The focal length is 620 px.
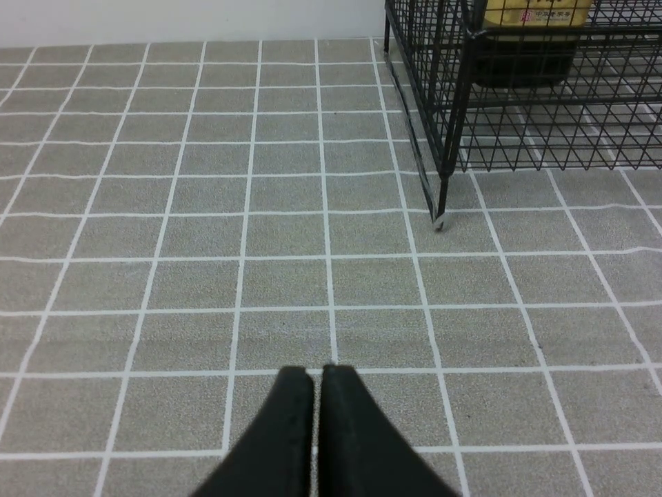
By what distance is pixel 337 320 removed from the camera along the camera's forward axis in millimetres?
315

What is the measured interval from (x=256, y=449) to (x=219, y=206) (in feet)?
1.01

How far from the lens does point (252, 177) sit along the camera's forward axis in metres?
0.41

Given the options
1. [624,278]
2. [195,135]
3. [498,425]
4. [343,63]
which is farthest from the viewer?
[343,63]

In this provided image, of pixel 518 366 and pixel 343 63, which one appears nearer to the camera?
pixel 518 366

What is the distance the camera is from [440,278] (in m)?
0.34

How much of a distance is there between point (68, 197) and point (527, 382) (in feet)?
0.93

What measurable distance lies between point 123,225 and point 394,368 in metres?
0.18

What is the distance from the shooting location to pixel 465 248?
364 millimetres

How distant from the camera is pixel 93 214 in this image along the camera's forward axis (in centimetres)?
36.7

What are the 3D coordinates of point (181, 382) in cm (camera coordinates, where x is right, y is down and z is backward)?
(-6.8, 6.1, -28.0)

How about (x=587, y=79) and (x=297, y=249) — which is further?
(x=587, y=79)

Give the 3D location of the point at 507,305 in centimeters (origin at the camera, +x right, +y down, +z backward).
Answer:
(9.2, 3.0, -33.1)

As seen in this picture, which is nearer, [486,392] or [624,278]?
[486,392]

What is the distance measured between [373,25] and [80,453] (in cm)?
44.2

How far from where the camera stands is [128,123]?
17.69 inches

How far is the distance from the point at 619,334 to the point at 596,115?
21.8 cm

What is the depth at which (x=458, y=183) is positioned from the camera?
1.357 feet

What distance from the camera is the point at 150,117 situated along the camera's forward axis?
0.46 m

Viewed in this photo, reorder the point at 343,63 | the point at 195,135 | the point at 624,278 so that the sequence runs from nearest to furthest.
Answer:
the point at 624,278
the point at 195,135
the point at 343,63

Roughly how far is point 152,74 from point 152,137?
100mm

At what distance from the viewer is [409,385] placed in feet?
0.94

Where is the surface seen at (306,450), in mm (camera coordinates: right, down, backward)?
(-3, 27, -82)
